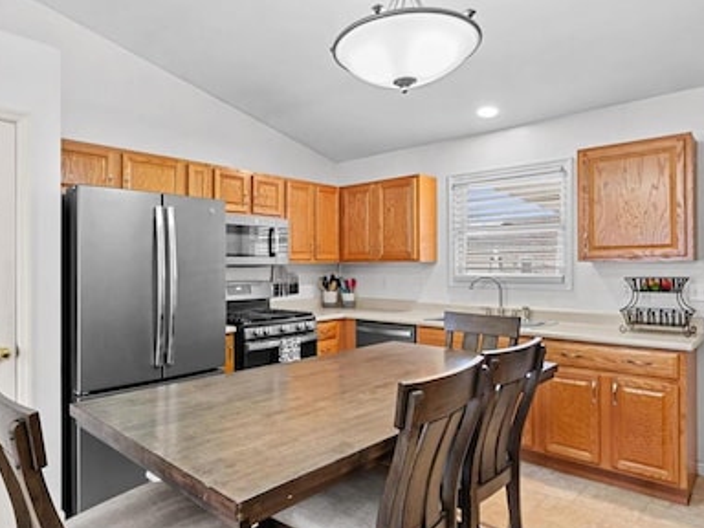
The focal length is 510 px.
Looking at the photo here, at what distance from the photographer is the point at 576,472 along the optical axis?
3.38m

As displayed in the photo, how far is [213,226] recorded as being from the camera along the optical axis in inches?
127

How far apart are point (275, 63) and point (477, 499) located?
2.99 m

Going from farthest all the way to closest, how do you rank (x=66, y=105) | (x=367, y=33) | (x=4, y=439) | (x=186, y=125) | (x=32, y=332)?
(x=186, y=125) → (x=66, y=105) → (x=32, y=332) → (x=367, y=33) → (x=4, y=439)

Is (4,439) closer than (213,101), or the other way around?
(4,439)

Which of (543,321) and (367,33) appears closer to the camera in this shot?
(367,33)

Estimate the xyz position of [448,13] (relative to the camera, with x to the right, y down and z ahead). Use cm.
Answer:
(29, -78, 162)

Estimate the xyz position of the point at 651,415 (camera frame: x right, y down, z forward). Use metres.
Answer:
(1.70, 0.87, 3.06)

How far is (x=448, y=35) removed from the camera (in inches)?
66.5

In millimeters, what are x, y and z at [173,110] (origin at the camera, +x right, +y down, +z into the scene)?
(-1403, -1192, 3859)

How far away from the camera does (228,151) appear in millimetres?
4287

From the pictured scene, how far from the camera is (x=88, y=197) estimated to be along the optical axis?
266 centimetres

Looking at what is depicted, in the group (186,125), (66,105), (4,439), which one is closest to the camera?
(4,439)

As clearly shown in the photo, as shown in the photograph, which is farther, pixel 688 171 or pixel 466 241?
pixel 466 241

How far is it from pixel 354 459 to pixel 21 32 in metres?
3.18

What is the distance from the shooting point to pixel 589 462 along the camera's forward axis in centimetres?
327

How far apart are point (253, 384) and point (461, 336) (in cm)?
187

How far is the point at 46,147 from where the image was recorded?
2587mm

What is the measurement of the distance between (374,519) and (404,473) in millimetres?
298

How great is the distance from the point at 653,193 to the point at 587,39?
1058 millimetres

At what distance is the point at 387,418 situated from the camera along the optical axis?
5.15 ft

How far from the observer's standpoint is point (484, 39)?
306 cm

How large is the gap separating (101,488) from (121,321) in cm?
91
